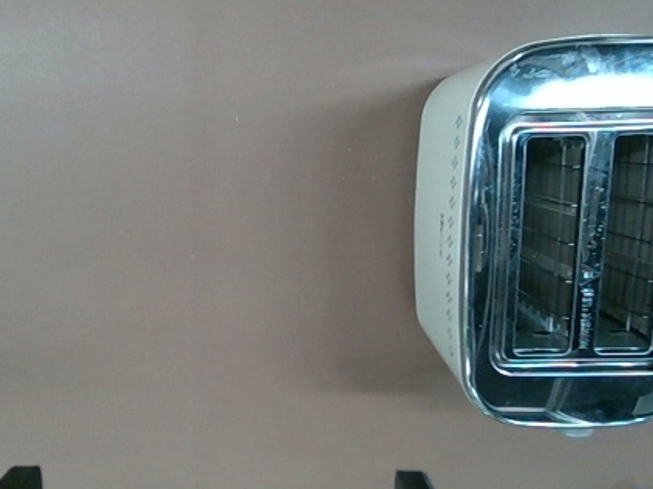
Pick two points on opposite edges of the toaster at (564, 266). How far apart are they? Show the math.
Physical size: about 24.7 cm
Edges: (555, 427), (578, 37)
Size in pixels = sqrt((578 - 555)^2 + (427 - 37)^2) = 391 px
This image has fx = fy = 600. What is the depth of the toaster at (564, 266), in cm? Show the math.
Distance from the camera = focal length * physical size / size in pixels = 600 * 24.7 / 391 = 37.9 cm
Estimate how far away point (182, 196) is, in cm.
56.1
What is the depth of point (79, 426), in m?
0.612
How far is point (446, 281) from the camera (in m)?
0.417
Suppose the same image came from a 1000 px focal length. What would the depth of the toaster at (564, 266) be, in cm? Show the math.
Distance from the camera = focal length * physical size / size in pixels = 1000 * 24.7 / 391 = 63.2 cm
